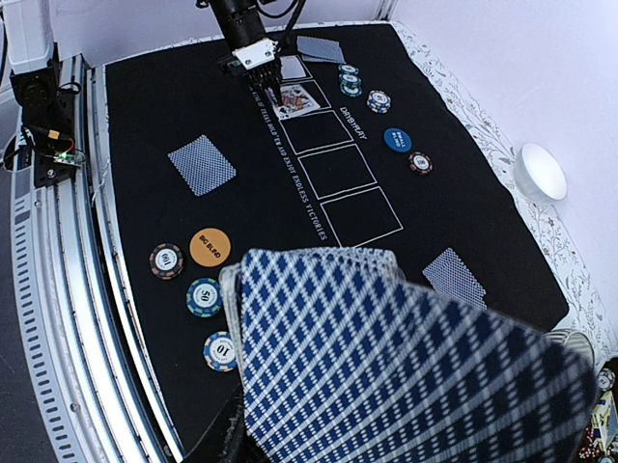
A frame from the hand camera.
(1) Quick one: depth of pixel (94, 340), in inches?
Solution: roughly 11.8 inches
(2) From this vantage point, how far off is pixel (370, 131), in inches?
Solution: roughly 19.7 inches
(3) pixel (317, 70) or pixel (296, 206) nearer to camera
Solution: pixel (296, 206)
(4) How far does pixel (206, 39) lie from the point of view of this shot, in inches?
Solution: roughly 21.3 inches
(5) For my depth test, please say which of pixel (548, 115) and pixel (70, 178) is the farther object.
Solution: pixel (548, 115)
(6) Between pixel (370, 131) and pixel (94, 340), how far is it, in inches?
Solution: roughly 19.0 inches
